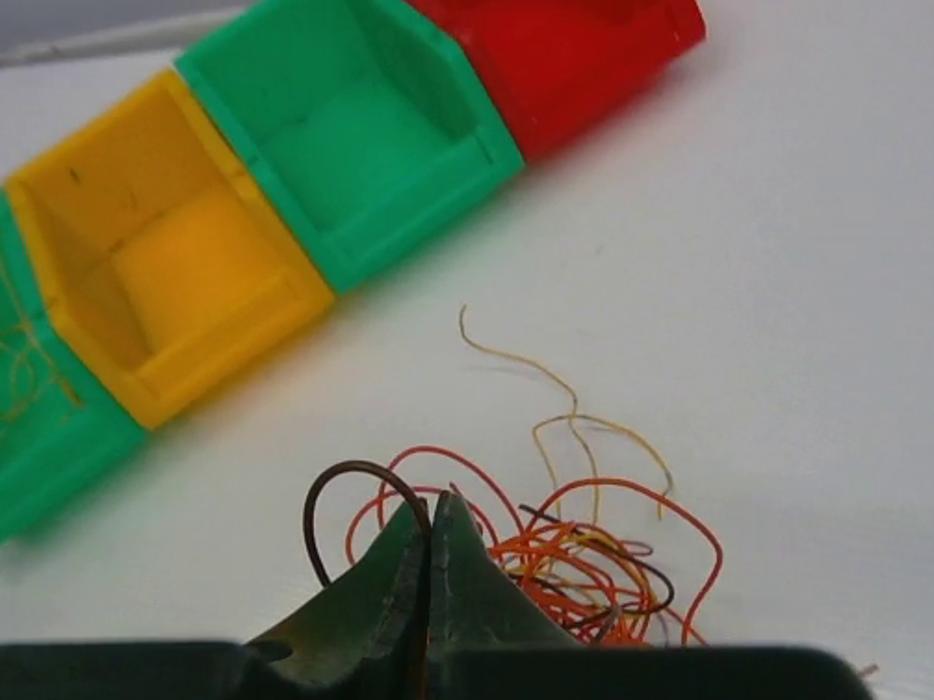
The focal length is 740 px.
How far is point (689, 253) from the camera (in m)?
0.36
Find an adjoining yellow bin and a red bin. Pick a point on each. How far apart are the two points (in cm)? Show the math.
Adjoining yellow bin: at (173, 275), depth ≈ 45.7 cm
Red bin: at (565, 43), depth ≈ 44.2 cm
Gap in the image plane ≈ 27.9 cm
Depth gap = 45.7 - 44.2 = 1.5 cm
Straight-line distance = √(gap in the image plane² + depth gap²) = √(27.9² + 1.5²) = 27.9 cm
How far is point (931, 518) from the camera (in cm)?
27.8
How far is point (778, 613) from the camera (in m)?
0.28
